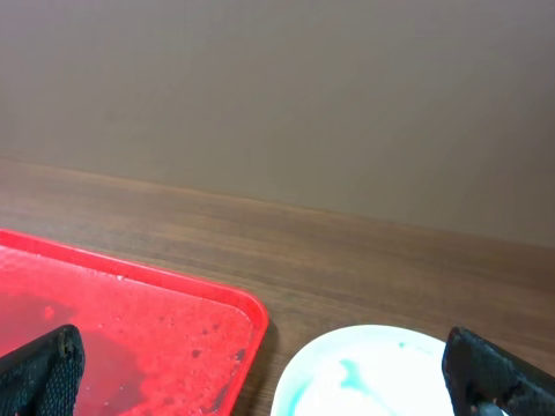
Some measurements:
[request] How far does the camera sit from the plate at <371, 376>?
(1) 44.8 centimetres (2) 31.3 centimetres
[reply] (2)
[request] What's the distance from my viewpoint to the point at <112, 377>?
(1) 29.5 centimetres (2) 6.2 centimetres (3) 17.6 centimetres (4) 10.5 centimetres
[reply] (1)
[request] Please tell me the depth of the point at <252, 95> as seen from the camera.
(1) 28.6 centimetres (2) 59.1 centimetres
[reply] (2)
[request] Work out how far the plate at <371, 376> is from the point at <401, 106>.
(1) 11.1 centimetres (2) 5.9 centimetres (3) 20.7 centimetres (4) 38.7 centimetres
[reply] (4)
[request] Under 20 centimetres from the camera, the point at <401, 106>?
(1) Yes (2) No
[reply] (2)
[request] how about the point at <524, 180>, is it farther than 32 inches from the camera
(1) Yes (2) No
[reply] (2)
